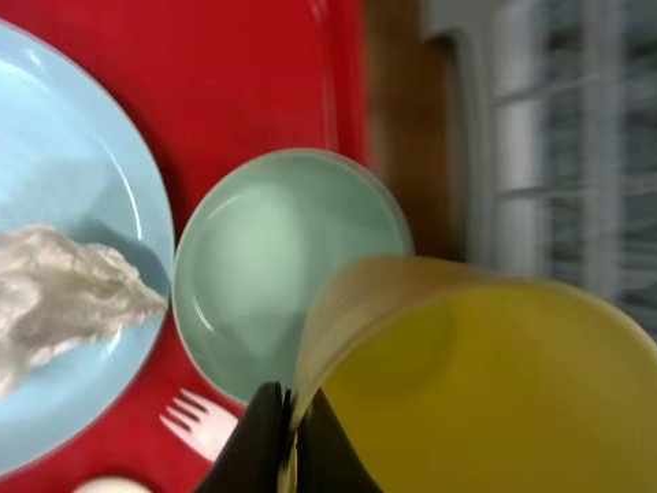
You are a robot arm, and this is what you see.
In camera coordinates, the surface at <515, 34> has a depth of 0.24 metres.
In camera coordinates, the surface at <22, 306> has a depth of 0.15 metres.
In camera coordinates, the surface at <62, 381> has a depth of 0.19 metres.
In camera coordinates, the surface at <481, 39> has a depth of 0.25 metres.
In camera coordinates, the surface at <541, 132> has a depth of 0.24 metres.
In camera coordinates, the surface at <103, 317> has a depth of 0.16 metres.
